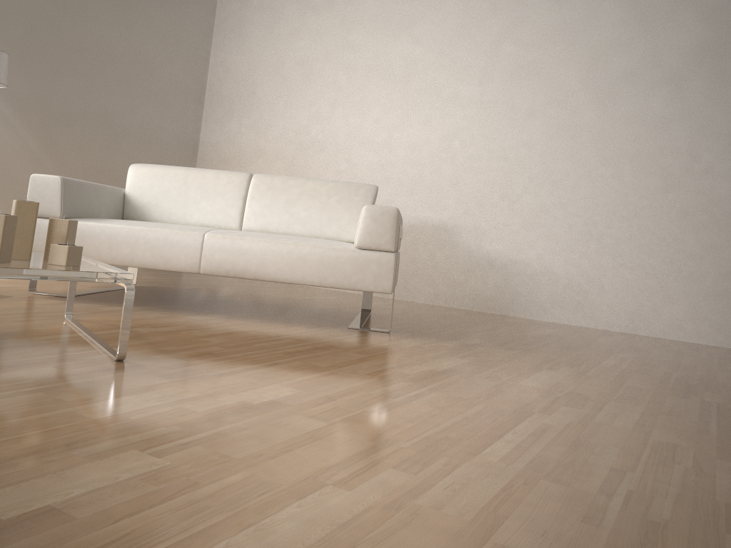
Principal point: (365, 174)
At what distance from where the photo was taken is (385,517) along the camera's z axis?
944 millimetres

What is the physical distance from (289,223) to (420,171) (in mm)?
1563

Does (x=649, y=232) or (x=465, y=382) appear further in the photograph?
(x=649, y=232)

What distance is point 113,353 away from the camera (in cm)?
185

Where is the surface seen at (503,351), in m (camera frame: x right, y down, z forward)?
(0.59, 0.76, 2.68)

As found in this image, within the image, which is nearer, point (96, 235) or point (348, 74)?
point (96, 235)

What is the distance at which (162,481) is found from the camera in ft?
3.27

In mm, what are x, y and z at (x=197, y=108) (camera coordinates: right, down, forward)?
(-1581, -620, 5881)

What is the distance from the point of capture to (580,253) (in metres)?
4.10

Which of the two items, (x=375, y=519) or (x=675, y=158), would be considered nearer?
(x=375, y=519)

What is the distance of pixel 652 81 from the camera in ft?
13.2

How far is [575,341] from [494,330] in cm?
41

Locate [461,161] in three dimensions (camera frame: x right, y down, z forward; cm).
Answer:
(71, -9, 459)

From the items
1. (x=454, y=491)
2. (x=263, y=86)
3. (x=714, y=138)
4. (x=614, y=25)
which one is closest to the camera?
(x=454, y=491)

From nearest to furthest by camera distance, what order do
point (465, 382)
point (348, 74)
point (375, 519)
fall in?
point (375, 519)
point (465, 382)
point (348, 74)

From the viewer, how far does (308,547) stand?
0.83m

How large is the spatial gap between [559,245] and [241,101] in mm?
3104

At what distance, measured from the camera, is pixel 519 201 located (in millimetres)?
4343

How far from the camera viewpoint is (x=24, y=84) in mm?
4423

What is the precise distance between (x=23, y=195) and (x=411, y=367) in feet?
11.5

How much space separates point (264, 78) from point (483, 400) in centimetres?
434

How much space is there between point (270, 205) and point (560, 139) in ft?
6.74

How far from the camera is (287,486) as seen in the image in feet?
3.36
